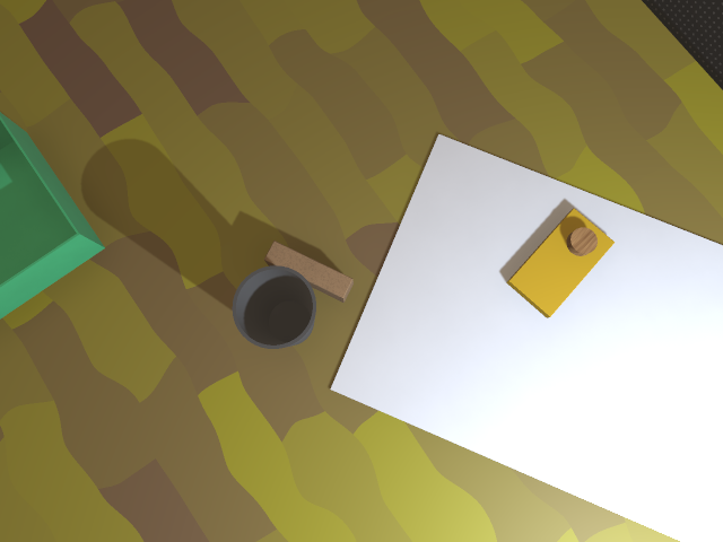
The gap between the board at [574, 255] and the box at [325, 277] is 157 mm.
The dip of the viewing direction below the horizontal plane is 79°.
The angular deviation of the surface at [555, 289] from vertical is 90°.
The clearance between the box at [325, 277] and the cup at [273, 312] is 14 mm.
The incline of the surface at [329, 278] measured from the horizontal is 0°.
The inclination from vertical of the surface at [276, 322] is 89°.
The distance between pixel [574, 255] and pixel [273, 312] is 311 mm.
